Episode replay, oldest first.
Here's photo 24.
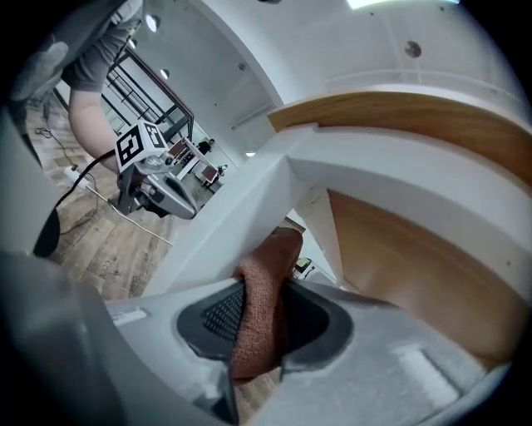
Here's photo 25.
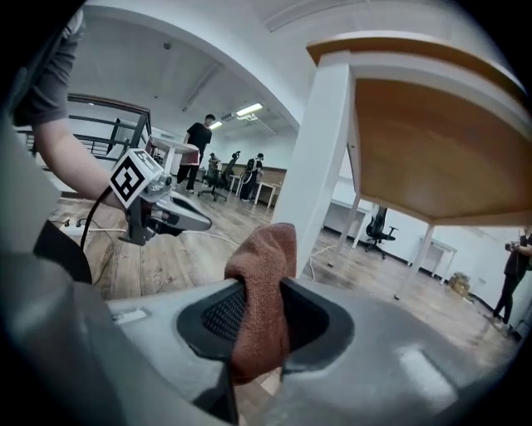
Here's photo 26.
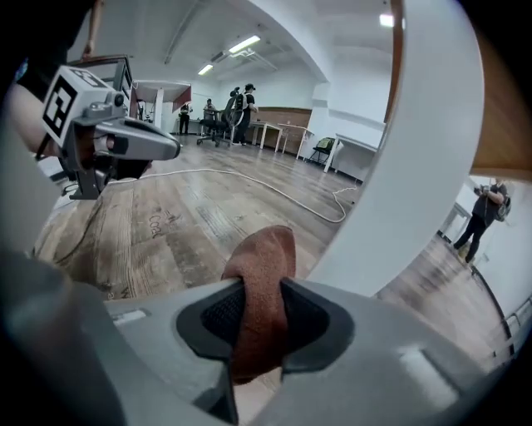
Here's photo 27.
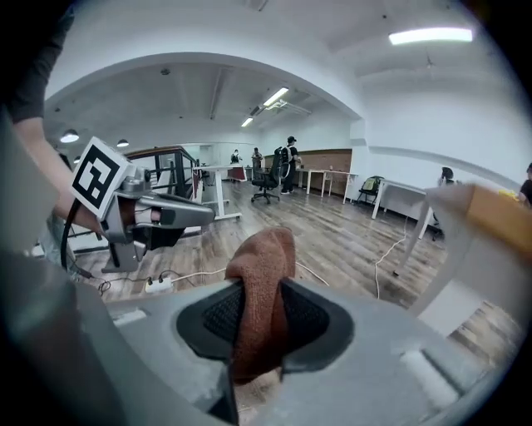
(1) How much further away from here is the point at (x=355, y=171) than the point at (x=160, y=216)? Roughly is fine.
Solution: Around 101 in.
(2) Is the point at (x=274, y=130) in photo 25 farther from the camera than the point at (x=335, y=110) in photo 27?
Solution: Yes.
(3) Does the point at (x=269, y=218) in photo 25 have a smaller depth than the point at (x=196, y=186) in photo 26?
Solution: No.
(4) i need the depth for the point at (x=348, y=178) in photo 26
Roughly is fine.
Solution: Around 101 in.
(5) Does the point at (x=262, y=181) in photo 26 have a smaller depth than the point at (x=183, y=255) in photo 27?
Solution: Yes.
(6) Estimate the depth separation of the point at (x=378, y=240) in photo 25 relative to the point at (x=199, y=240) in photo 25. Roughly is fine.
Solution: Around 51 in.
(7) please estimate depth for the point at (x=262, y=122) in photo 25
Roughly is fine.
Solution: Around 147 in.
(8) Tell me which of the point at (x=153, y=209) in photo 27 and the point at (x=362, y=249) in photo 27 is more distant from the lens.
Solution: The point at (x=362, y=249) in photo 27.
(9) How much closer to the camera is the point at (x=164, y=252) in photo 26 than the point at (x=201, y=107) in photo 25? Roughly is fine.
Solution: 153 in.
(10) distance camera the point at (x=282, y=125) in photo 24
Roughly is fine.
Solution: Around 5 in.
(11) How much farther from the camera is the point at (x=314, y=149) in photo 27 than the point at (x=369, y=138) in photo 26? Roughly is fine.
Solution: 68 in.
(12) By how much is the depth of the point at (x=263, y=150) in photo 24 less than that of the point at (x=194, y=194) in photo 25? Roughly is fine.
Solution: 91 in.
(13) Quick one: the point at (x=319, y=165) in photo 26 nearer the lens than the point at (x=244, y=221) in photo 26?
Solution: No.
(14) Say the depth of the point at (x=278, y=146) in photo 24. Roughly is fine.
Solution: Around 4 in.
